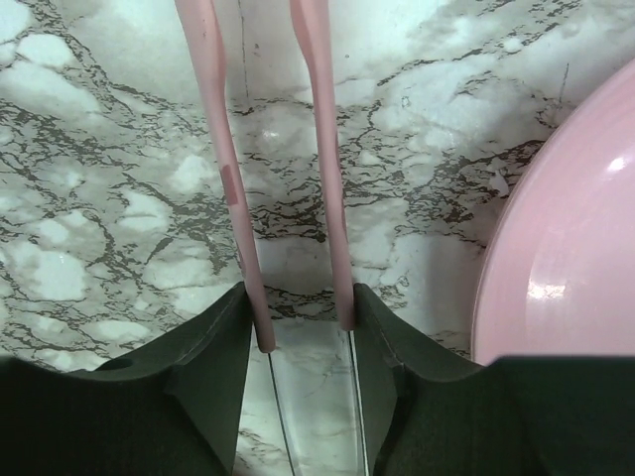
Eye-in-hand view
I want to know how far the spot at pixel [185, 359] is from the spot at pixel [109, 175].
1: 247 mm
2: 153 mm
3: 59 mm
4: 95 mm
4
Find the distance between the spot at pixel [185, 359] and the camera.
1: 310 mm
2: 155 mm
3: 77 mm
3
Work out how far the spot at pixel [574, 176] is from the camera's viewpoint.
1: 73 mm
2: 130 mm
2
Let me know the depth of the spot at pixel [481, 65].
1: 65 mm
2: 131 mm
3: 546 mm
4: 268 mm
2
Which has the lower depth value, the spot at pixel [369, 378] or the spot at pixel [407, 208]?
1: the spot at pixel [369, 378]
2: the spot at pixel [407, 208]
1
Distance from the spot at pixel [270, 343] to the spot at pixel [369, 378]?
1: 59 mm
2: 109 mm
1
